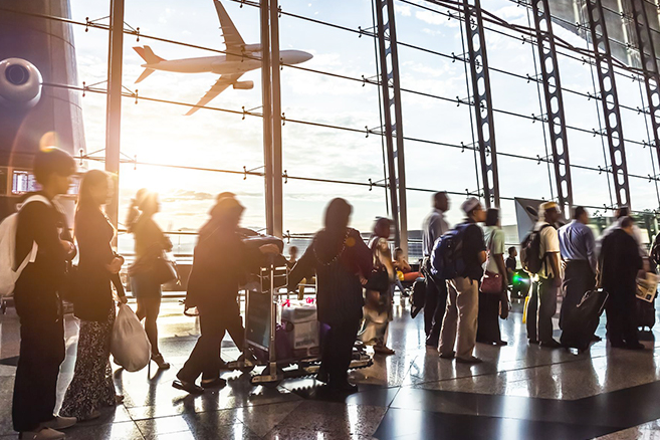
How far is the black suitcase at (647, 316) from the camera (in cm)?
511.3
